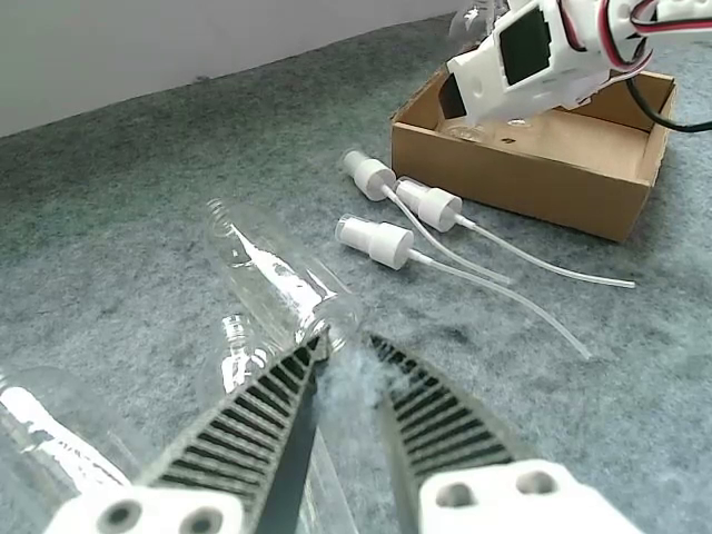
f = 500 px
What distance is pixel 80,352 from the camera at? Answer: Around 24.5 centimetres.
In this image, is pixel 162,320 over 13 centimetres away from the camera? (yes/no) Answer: yes
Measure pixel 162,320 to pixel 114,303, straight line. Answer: Estimated: 3.2 centimetres.
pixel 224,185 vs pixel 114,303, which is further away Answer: Pixel 224,185.
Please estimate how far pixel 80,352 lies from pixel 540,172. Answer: Looks like 26.0 centimetres.
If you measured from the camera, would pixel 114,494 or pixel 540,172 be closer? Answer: I'd say pixel 114,494.
